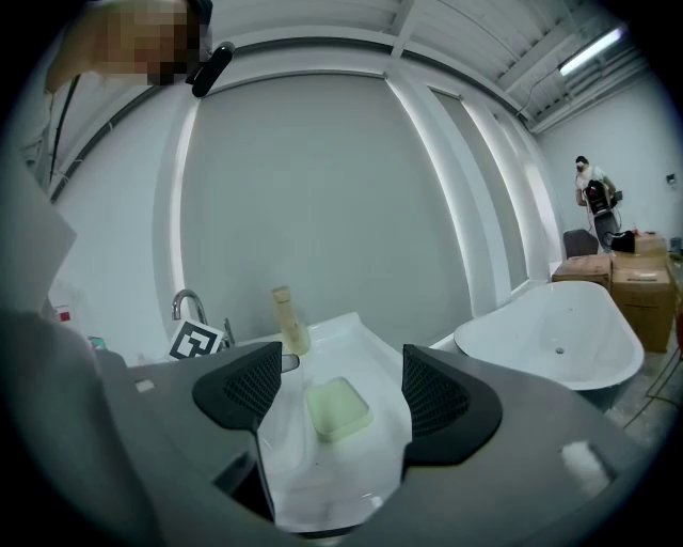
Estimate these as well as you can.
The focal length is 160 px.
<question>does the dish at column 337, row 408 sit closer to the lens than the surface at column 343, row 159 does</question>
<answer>Yep.</answer>
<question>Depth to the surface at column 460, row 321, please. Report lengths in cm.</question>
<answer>It's 84.9 centimeters away.</answer>
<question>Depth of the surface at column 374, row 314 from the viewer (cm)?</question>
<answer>The depth is 74.4 centimeters.</answer>
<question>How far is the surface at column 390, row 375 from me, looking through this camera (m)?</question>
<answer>The camera is 0.265 meters from the surface at column 390, row 375.</answer>
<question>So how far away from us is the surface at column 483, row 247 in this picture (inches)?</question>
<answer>It's about 29.4 inches away.</answer>
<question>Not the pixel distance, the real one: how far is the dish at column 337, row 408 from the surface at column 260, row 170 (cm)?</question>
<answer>I'd say 95.2 centimeters.</answer>
